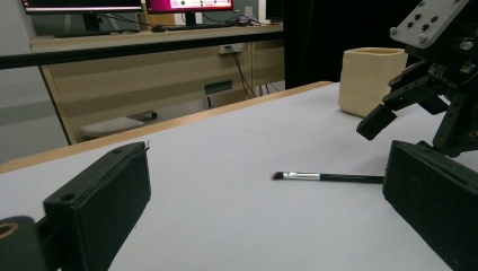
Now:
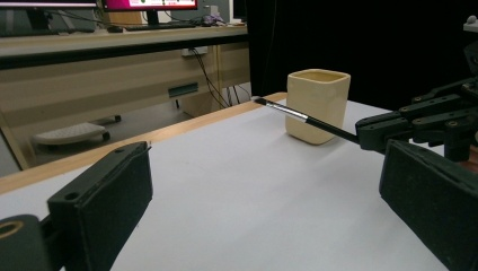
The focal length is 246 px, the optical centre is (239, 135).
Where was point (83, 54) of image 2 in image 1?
[134, 49]
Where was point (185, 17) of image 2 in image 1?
[221, 18]
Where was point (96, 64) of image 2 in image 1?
[141, 61]
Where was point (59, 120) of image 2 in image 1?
[107, 112]
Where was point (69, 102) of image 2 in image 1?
[116, 95]
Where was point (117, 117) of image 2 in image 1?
[154, 114]
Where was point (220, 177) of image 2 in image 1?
[282, 142]
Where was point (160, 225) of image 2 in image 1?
[236, 173]
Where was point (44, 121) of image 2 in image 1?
[95, 112]
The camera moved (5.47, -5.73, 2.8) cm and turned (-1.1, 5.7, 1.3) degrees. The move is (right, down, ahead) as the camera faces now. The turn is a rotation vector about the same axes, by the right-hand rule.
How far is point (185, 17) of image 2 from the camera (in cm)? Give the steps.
Match in image 1: (221, 18)
Lens distortion: small
Corrected for the turn = (221, 18) rotated by (1.1, -5.7, -1.3) degrees = (193, 11)
Parallax in x = 193 − 185 = 8 px, too small to triangulate
Estimated depth ≈ 198.3 cm
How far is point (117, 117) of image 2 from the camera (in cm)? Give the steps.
Match in image 1: (154, 114)
Lens distortion: small
Corrected for the turn = (154, 114) rotated by (1.1, -5.7, -1.3) degrees = (125, 111)
Parallax in x = 125 − 117 = 8 px, too small to triangulate
Estimated depth ≈ 206.6 cm
